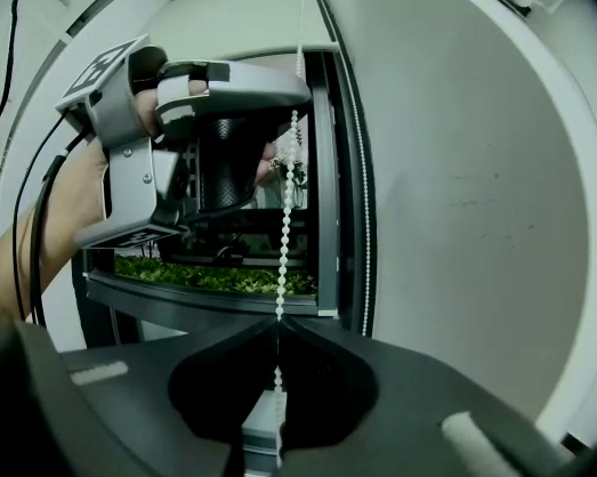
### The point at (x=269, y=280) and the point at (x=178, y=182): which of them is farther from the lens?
The point at (x=269, y=280).

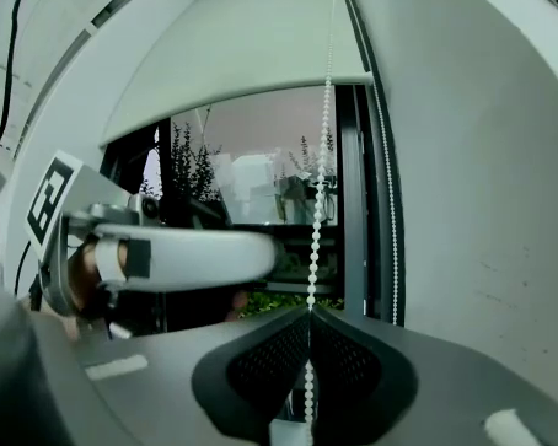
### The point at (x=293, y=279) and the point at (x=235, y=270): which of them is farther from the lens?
The point at (x=293, y=279).

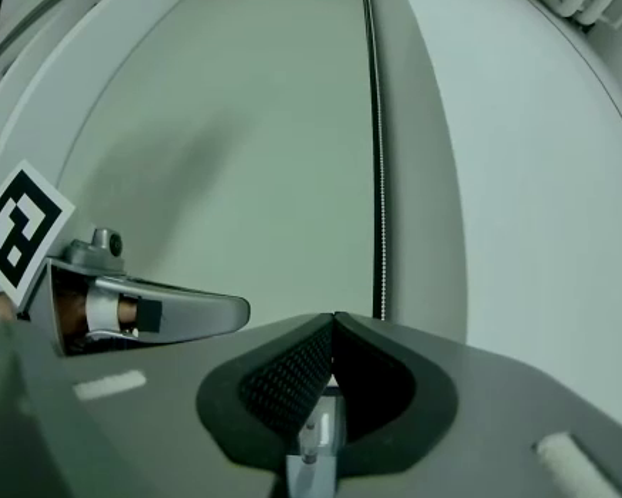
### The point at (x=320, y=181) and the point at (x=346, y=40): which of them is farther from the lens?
The point at (x=346, y=40).

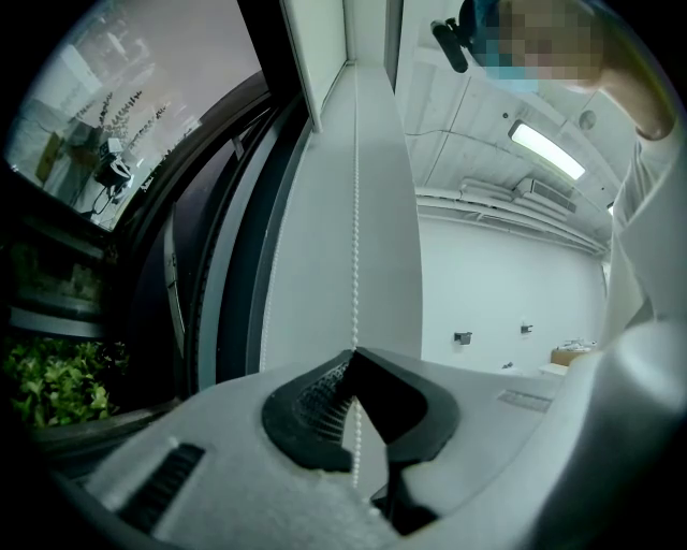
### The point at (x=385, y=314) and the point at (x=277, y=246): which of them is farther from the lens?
The point at (x=277, y=246).

